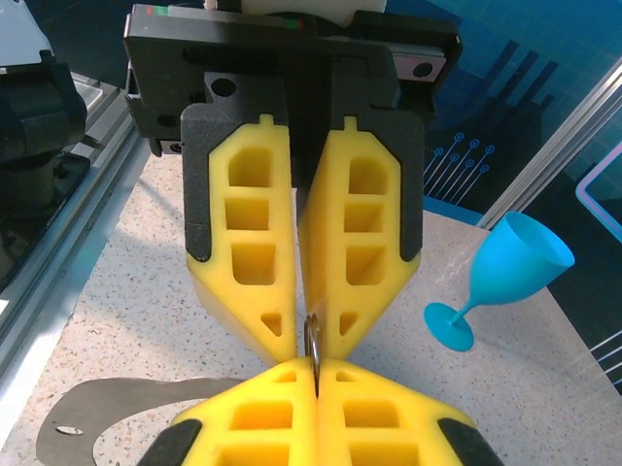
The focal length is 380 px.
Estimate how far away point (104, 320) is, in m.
0.326
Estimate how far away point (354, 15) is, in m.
0.111
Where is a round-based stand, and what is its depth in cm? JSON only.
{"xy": [457, 337], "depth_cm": 48.8}
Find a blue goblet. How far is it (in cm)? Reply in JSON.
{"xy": [521, 256], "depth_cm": 37.9}
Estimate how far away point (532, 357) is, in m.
0.522
